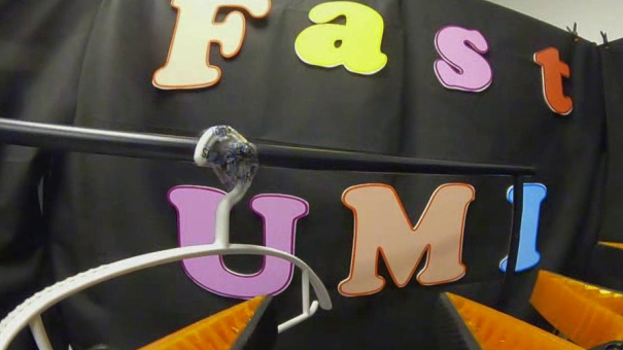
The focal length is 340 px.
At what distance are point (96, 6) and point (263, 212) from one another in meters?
0.91

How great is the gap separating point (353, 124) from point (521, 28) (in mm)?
719

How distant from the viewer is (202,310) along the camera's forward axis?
0.67 metres

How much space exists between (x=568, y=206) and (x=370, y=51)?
0.78 meters

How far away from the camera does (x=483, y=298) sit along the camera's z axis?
708 mm

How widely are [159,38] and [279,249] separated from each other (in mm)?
677

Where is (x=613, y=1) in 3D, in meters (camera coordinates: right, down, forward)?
(1.196, -0.784, 0.713)

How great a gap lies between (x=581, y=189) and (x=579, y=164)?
0.10m

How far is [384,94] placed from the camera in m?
0.74

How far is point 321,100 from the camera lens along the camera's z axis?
728 millimetres

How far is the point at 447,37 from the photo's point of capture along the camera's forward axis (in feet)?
2.52

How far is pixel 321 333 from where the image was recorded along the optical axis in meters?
0.69

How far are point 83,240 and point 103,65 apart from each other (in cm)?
52.1

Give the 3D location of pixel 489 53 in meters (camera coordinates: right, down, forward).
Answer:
(0.506, -0.397, 0.784)

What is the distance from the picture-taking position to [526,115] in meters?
0.78

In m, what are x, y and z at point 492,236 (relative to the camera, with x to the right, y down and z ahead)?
(0.452, 0.187, 0.732)

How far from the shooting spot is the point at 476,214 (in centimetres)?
72.7

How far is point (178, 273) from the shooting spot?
2.223 feet
